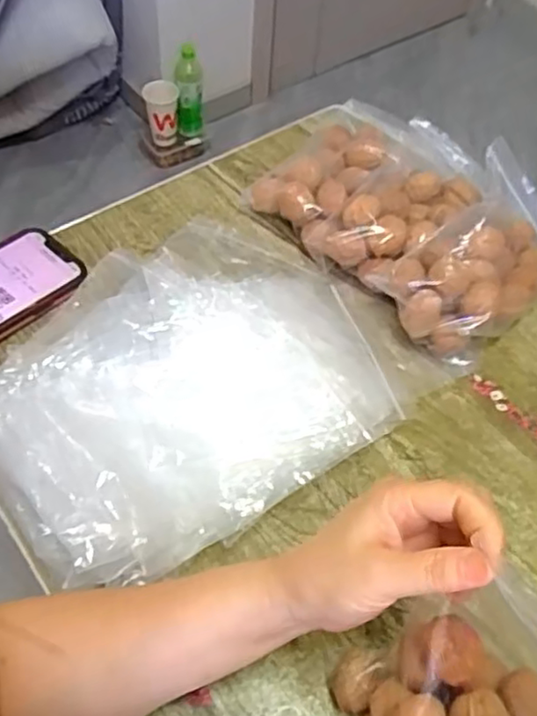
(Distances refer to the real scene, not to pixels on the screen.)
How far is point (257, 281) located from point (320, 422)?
0.139 meters

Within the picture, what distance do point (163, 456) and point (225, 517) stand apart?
0.196 ft

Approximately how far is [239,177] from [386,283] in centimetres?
22.4

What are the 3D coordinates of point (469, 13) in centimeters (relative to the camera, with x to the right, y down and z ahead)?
(58.1, -98.7, 205.5)

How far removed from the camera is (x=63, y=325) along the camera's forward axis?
510mm

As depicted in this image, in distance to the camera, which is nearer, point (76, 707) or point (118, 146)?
point (76, 707)

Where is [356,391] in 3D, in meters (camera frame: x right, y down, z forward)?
(0.066, 0.027, 0.508)

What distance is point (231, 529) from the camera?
435mm

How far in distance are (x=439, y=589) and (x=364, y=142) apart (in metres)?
0.466

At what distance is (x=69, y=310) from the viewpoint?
1.695 ft

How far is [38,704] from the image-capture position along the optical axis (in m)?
0.342

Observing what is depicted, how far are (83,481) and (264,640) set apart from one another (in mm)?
148

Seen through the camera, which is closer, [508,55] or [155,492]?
[155,492]

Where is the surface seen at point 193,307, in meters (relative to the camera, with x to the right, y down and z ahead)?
(-0.059, -0.038, 0.529)

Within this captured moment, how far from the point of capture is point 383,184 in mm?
636

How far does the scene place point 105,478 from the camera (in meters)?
0.406

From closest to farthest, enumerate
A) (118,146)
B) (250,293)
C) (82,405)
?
(82,405) < (250,293) < (118,146)

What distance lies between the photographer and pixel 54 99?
1.526 metres

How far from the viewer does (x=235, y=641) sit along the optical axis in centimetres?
34.8

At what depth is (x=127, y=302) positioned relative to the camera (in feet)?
1.702

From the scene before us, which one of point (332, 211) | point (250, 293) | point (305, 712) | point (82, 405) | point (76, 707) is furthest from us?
point (332, 211)

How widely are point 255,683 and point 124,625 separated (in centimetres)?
10.4

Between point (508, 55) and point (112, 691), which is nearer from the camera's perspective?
point (112, 691)
